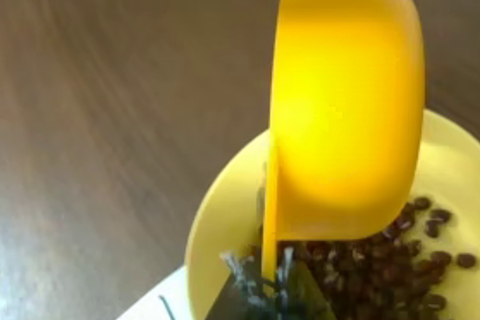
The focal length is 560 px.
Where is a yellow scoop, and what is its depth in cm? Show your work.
Location: (346, 104)
Edges: (271, 118), (420, 127)
Size in pixels = sqrt((420 - 271)^2 + (127 - 118)^2) = 149 px
True size: about 2.8 cm
Distance from the camera = focal length * true size / size in pixels = 560 * 2.8 / 149 = 10.5 cm
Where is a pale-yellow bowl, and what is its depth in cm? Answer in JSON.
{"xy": [461, 179], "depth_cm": 21.5}
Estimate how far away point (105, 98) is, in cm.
42.6
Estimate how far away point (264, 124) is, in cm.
35.8
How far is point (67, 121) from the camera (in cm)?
42.3
